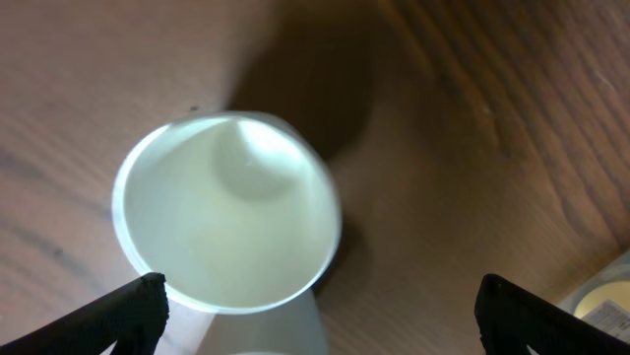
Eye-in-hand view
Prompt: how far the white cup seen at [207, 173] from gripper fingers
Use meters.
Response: About 0.104 meters.

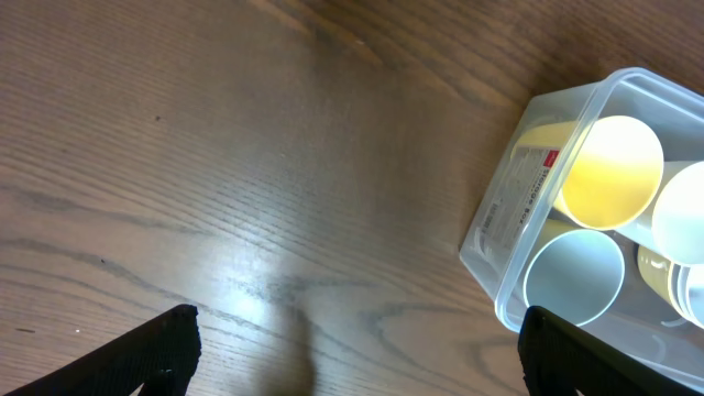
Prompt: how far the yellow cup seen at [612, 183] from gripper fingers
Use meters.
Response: About 0.249 meters.

